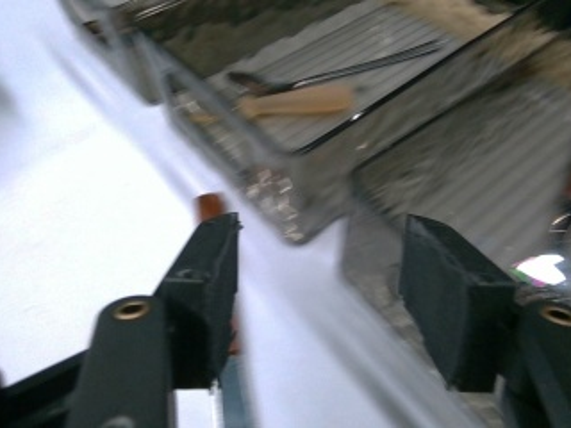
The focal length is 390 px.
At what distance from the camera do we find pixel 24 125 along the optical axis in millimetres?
296

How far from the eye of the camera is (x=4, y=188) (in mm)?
260

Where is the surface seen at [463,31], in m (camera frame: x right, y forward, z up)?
(0.150, 0.327, 0.154)

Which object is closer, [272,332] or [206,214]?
[272,332]

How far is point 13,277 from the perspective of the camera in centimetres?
22.0

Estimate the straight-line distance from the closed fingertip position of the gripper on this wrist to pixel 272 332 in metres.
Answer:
0.097

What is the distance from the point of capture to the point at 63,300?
21.0 cm

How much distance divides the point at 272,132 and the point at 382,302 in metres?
0.145

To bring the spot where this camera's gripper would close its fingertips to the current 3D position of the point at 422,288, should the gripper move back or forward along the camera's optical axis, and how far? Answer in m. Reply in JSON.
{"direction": "back", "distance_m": 0.025}

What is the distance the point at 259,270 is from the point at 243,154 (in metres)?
0.064

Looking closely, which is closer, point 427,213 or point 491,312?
point 491,312

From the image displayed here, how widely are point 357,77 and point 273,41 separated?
82mm

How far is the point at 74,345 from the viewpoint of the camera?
0.640ft

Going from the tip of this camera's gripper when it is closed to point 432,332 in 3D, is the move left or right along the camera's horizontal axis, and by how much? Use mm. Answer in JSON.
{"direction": "right", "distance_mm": 24}

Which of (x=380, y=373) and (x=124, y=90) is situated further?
(x=124, y=90)

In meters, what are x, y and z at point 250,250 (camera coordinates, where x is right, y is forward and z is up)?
(-0.020, 0.221, -0.021)

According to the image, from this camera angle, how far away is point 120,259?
0.729ft

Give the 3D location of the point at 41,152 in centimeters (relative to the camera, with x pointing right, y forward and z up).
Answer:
(-17.7, 27.8, 4.5)

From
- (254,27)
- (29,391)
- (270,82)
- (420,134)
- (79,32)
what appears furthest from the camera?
(79,32)

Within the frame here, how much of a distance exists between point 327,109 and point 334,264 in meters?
0.121

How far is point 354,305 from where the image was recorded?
0.653 ft

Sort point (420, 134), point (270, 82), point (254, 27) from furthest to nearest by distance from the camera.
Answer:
1. point (254, 27)
2. point (270, 82)
3. point (420, 134)

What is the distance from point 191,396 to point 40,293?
107 millimetres

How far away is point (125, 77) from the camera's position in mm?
302

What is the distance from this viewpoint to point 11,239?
0.771 feet

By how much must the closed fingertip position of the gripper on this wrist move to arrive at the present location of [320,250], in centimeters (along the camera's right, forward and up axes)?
(1.2, 10.6, -1.2)

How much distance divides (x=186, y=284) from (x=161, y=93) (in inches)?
8.19
